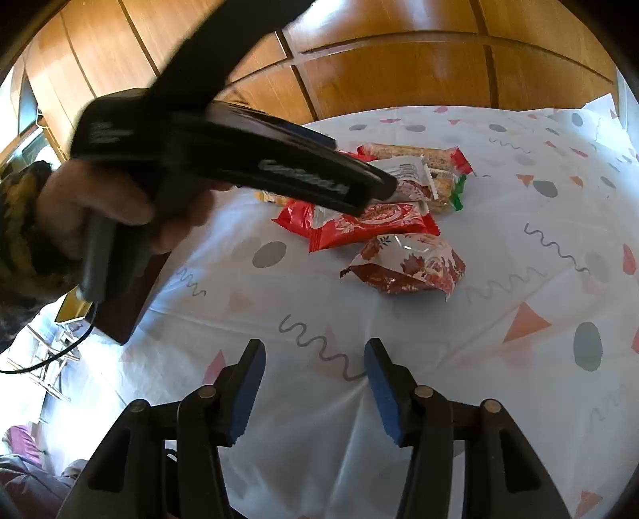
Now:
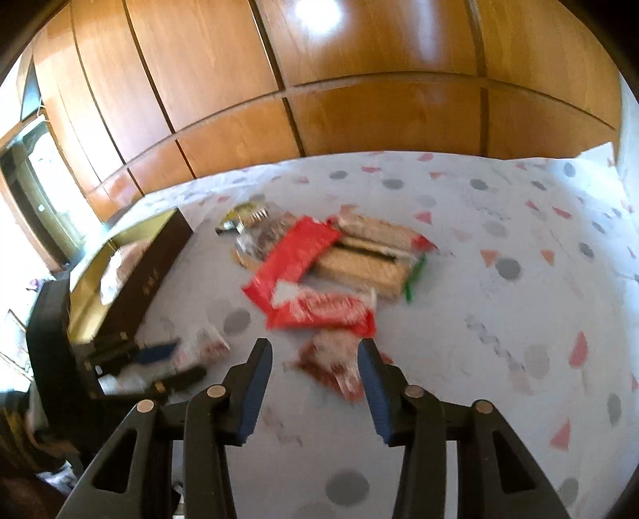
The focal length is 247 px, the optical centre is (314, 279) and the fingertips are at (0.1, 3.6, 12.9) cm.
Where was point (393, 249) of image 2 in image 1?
[432, 168]
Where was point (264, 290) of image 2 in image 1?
[301, 214]
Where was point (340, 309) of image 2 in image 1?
[393, 215]
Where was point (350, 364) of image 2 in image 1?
[425, 256]
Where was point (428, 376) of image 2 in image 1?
[502, 276]
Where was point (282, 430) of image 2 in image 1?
[346, 363]
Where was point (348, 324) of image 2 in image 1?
[405, 225]
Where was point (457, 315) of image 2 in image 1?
[510, 223]
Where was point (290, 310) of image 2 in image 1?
[336, 226]
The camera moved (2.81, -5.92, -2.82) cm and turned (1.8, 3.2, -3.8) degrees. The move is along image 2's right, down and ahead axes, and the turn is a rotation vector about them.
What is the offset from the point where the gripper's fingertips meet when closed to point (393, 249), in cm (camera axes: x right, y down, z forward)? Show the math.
Match in image 1: (432, 168)
Lens distortion: too large to triangulate
Depth ≈ 22.5 cm
Right of the camera ≈ 7.5 cm
Down from the camera ≈ -2.9 cm
Offset = (right, down, depth) − fingertips = (7.5, -2.9, 22.5) − (0.1, 3.6, 12.9) = (7.4, -6.5, 9.6) cm
Between the fingers? no
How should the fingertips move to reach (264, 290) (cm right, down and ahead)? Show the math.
Match in image 1: (301, 214)
Lens distortion: small
Corrected for the turn = (301, 214) rotated by (-1.8, -3.2, 3.8) degrees = (291, 221)
Parallax in y = 221 − 290 = -69 px
Pixels from centre = 221 − 279 = -58 px
Depth = (focal length × move down − pixels from centre × move ahead) ÷ parallax = (247 × (-5.92) − (-58) × (-2.82)) ÷ (-69) = (-1462.24 − 163.56) ÷ (-69) = -1625.8 ÷ (-69) = 23.6 cm
Right of the camera = (x − centre x) × depth ÷ focal length = (264 − 314) × 23.6 ÷ 247 = -4.8 cm
Down from the camera = (y − centre y) × depth ÷ focal length = (290 − 279) × 23.6 ÷ 247 = 1.1 cm
Offset = (right, down, depth) − fingertips = (-4.8, 1.1, 23.6) − (0.1, 3.6, 12.9) = (-4.9, -2.5, 10.7) cm
Between the fingers? no
